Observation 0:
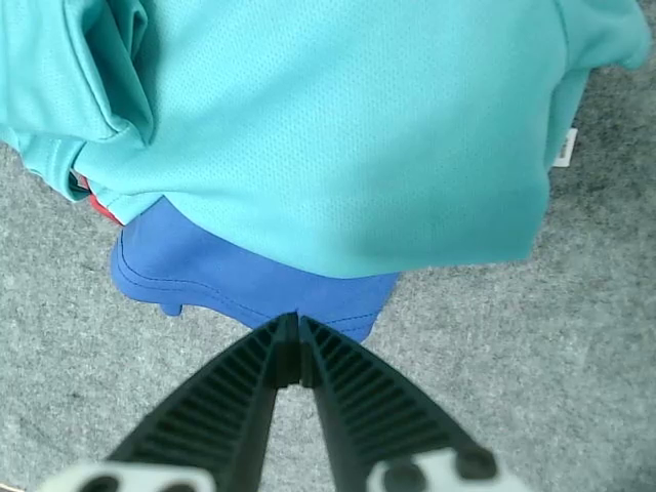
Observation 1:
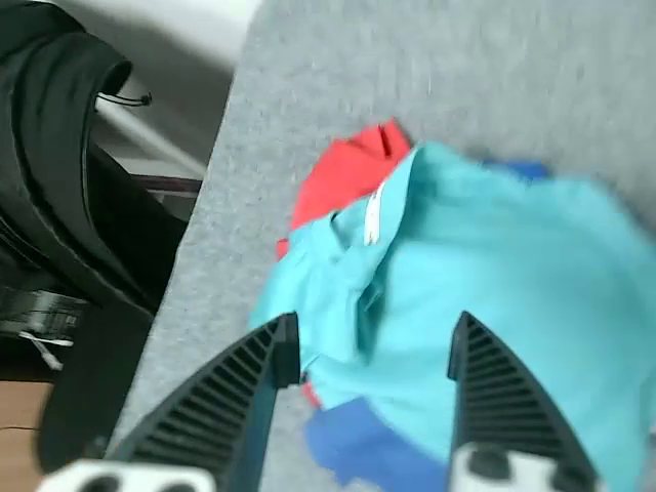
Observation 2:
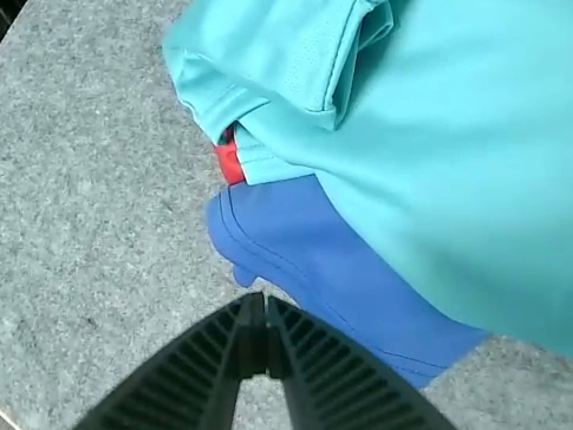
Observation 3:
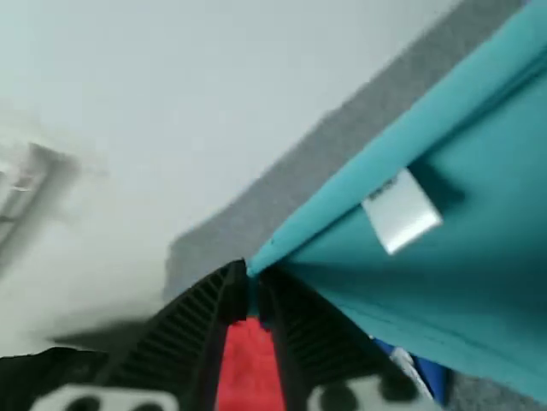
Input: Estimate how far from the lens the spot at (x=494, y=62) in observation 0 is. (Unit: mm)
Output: 130 millimeters
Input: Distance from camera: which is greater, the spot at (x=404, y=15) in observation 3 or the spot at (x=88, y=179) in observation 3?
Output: the spot at (x=88, y=179) in observation 3
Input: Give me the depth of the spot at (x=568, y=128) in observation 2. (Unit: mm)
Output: 173 millimeters
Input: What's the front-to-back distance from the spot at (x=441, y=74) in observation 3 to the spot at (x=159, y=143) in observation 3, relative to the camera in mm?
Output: 108 millimeters
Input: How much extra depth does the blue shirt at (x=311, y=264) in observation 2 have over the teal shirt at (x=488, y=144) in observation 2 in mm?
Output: 52 millimeters
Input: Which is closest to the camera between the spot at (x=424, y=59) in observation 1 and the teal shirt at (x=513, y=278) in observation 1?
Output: the teal shirt at (x=513, y=278) in observation 1
